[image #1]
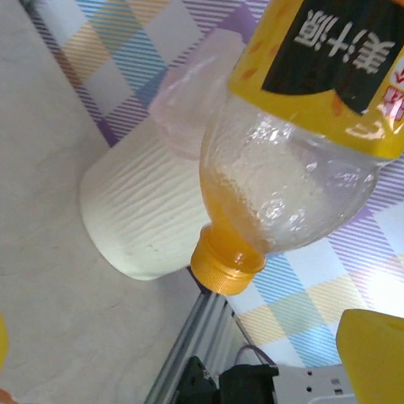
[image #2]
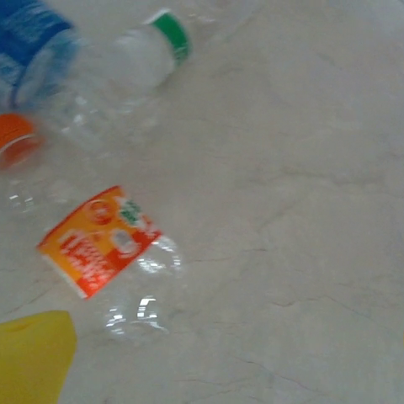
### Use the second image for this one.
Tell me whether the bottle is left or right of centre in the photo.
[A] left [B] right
[A] left

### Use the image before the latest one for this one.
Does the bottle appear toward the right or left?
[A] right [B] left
[A] right

